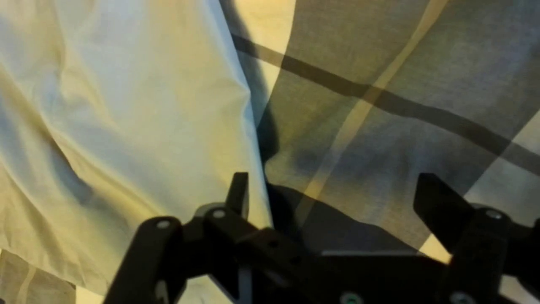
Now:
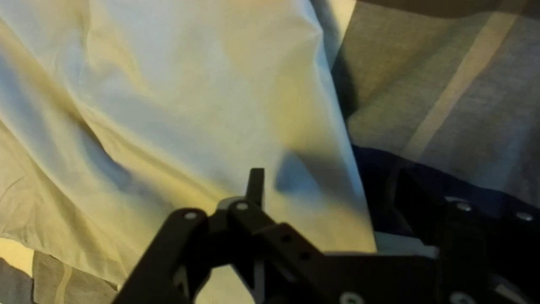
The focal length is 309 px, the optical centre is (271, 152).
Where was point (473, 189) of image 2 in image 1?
[356, 223]
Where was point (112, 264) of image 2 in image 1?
[71, 266]
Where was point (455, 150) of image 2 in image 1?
[342, 193]
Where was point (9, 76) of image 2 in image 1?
out of view
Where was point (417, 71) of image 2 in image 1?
[315, 132]
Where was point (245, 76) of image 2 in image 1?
[190, 119]
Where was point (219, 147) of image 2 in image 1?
[166, 174]
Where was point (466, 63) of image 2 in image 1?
[345, 132]
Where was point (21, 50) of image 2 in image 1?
[3, 72]
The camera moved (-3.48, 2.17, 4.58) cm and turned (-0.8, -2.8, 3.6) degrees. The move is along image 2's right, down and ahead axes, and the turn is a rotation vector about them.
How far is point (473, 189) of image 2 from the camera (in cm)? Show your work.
Match in image 1: (356, 223)
Lens distortion: small
With the camera's turn undone = (356, 223) rotated by (0.8, 2.8, -3.6) degrees = (376, 214)
Shift in x = 376 - 473 = -97 px
Pixels from centre = 376 - 271 = 105 px
Depth = (focal length * move right - pixels from centre * move ahead) / shift = (309 * (-3.48) - 105 * 4.58) / (-97) = (-1075.32 - 480.9) / (-97) = -1556.22 / (-97) = 16.0 cm
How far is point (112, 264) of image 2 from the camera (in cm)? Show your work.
Match in image 1: (71, 266)
Lens distortion: small
With the camera's turn undone = (71, 266) rotated by (0.8, 2.8, -3.6) degrees = (100, 269)
Shift in x = 100 - 112 = -12 px
Pixels from centre = 100 - 271 = -171 px
Depth = (focal length * move right - pixels from centre * move ahead) / shift = (309 * (-3.48) - (-171) * 4.58) / (-12) = (-1075.32 - (-783.18)) / (-12) = -292.14 / (-12) = 24.3 cm
